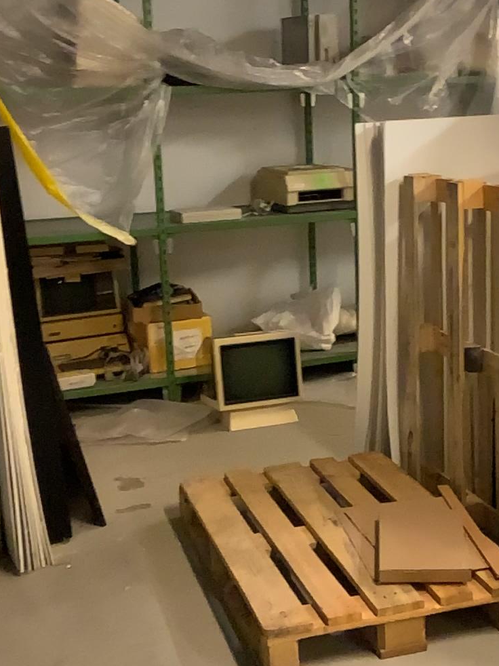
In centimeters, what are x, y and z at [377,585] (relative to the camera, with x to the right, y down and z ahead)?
(36, 71, 304)

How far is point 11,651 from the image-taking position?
310 cm

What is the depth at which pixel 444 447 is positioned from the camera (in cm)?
391

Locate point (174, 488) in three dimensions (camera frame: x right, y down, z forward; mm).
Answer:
(-280, 589, 4130)

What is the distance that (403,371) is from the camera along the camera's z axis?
414 cm

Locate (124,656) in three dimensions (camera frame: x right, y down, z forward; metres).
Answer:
(-0.34, 0.89, 3.03)

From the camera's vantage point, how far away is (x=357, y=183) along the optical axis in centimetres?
399

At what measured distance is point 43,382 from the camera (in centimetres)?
360

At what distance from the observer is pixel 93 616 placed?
3.27 metres

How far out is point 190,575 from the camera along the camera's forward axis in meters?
3.49

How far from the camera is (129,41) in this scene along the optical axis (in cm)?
497

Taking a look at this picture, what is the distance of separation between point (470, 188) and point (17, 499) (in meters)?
1.79

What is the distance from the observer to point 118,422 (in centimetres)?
498

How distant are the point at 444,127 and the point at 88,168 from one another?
1.81 m
